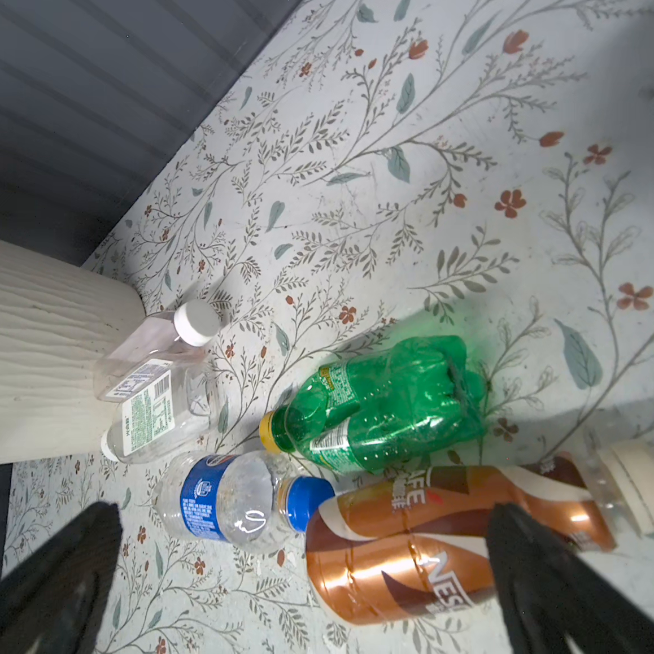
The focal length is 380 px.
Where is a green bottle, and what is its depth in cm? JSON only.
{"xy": [386, 408], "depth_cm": 20.7}
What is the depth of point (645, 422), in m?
0.175
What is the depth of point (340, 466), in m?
0.230
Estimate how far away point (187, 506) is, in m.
0.277
